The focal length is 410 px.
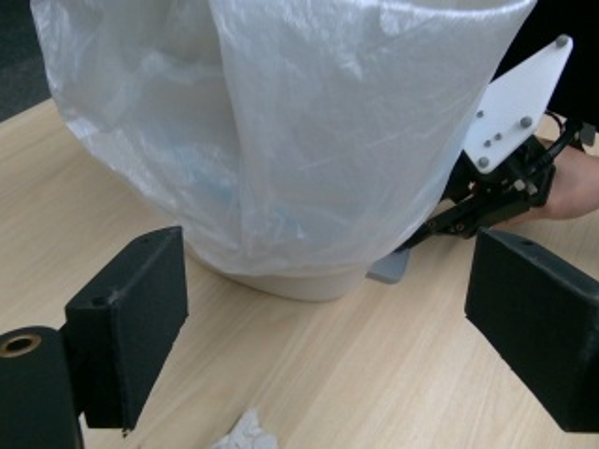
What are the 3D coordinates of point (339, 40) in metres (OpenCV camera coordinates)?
(0.014, -0.063, 0.139)

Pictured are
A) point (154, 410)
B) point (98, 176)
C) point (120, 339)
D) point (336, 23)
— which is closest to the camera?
point (120, 339)

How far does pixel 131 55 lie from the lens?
0.177 m

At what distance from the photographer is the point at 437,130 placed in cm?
17.1

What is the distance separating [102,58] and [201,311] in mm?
203

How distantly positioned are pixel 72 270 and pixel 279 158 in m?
0.248

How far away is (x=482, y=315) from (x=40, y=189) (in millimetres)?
399

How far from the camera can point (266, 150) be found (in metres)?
0.164

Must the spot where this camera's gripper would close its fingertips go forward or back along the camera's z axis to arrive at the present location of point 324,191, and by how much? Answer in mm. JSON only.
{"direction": "forward", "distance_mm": 65}

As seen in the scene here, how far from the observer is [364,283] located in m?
0.355

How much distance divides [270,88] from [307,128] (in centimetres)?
2.1

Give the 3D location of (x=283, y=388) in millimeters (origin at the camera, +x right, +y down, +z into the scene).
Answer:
(-12, 119, 294)

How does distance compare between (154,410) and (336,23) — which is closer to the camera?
(336,23)

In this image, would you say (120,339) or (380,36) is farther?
(380,36)

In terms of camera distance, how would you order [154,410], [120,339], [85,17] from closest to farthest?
[120,339] < [85,17] < [154,410]

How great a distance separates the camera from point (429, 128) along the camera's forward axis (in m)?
0.167

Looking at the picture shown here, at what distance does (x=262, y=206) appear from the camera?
0.610 feet

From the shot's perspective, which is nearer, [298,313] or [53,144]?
[298,313]

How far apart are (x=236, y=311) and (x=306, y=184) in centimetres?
18.1

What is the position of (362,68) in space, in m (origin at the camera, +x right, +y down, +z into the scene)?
(0.022, -0.055, 0.143)

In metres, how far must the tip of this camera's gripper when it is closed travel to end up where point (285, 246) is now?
0.091

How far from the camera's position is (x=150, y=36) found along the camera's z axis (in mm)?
170

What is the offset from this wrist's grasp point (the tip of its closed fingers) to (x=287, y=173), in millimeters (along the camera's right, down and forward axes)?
(-13, -29, 58)

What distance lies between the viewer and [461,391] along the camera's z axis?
308 mm

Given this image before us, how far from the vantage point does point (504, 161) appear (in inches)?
10.35

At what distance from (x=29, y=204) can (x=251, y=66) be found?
0.315m

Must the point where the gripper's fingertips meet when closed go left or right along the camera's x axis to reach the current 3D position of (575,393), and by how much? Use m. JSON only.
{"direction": "right", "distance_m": 0.040}
